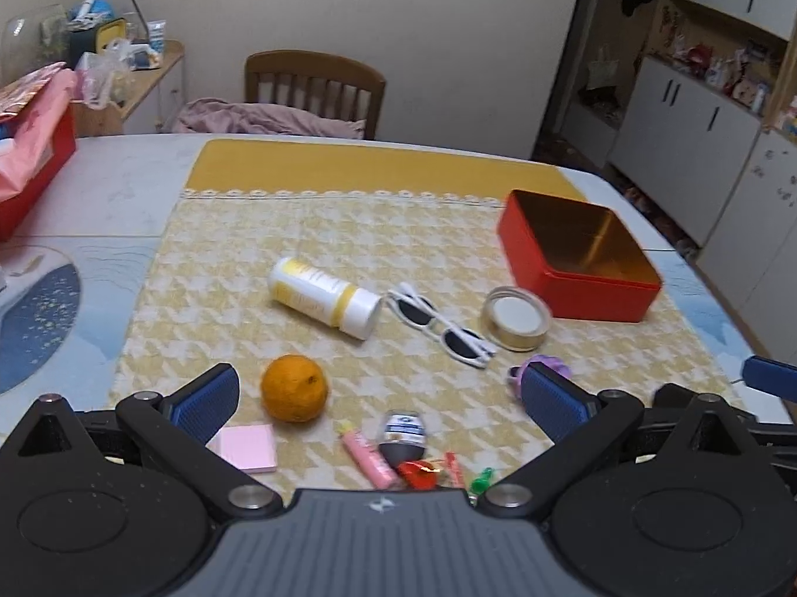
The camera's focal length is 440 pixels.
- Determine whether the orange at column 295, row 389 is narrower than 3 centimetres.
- no
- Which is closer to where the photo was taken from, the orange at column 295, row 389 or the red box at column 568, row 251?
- The orange is closer.
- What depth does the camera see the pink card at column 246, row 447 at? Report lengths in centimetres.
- 31 centimetres from the camera.
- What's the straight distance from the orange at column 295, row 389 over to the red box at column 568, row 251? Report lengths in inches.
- Approximately 19 inches.
